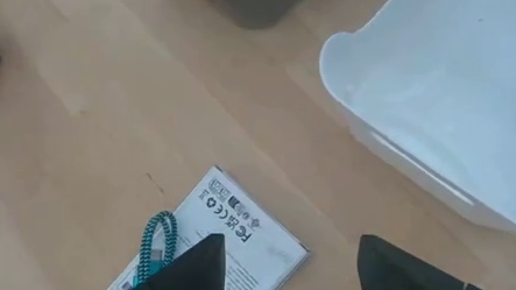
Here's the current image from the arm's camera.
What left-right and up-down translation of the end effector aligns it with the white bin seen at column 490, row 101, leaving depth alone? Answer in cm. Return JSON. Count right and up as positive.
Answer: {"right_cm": 12.9, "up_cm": 2.8}
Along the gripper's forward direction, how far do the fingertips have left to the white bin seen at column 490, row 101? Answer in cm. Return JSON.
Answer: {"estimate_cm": 13.3}
